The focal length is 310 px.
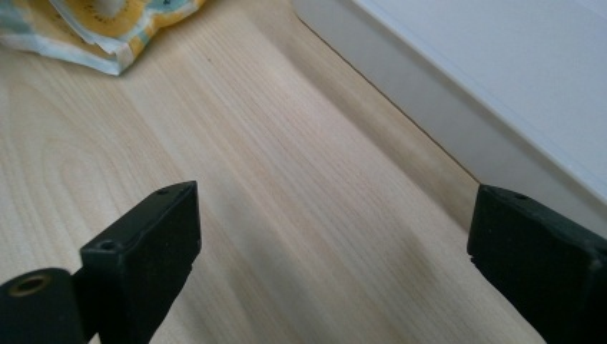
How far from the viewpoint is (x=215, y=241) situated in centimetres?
11.9

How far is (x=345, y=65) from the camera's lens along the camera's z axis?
0.488 feet

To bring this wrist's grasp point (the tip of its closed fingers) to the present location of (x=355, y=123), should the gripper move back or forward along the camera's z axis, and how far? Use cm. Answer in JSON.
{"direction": "forward", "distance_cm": 2.5}

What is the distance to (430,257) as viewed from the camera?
0.384ft

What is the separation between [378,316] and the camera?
0.360ft

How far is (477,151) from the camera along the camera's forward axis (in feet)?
0.386

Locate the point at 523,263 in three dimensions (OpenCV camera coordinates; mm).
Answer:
(51, 21, 72)

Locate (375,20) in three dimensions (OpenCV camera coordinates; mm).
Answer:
(27, -56, 115)

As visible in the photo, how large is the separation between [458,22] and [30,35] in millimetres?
205

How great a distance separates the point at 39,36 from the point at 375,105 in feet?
0.515

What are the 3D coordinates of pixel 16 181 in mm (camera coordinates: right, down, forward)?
(-118, 4, 127)

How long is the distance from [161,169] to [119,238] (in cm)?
7.4

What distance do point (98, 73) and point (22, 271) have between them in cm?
9.0

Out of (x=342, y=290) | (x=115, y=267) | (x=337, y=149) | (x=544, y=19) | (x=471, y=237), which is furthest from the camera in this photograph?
(x=544, y=19)

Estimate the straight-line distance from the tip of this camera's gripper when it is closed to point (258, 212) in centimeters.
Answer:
3.0

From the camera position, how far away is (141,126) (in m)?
0.137

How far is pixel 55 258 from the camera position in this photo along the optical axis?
11.6 centimetres

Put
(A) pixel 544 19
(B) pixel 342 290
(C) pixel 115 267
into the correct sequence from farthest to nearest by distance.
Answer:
(A) pixel 544 19 → (B) pixel 342 290 → (C) pixel 115 267

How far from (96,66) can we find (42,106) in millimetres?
30

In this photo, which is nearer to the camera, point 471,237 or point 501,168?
point 471,237

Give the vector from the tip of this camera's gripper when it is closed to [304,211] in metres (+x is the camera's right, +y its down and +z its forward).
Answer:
(-0.008, 0.009, 0.011)

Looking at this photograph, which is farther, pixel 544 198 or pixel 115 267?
pixel 544 198

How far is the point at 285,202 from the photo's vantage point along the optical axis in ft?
0.408

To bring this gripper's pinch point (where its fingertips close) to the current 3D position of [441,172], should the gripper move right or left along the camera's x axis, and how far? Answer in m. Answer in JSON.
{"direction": "right", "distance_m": 0.049}

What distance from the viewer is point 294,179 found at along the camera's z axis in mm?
128

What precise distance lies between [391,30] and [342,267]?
0.289 feet

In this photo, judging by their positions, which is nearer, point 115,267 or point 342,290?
point 115,267
